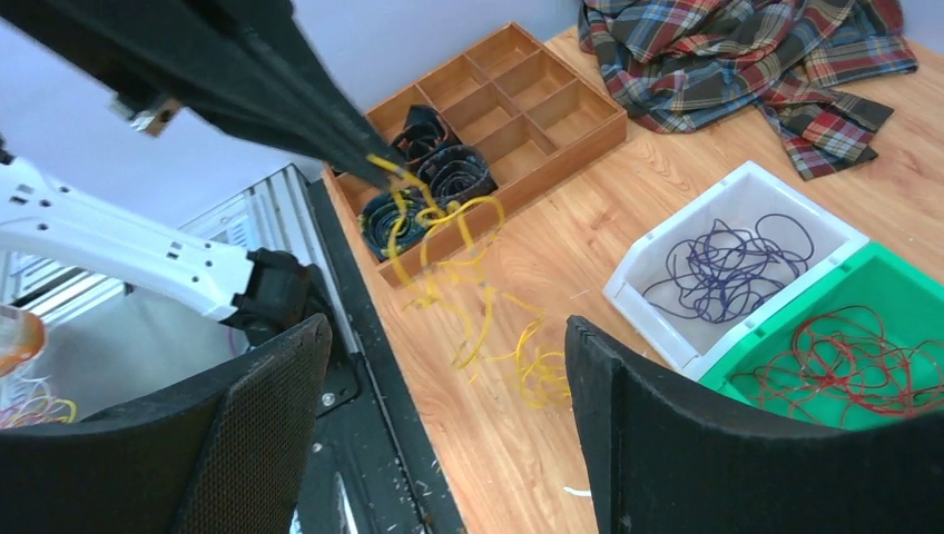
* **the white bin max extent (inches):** 7.3
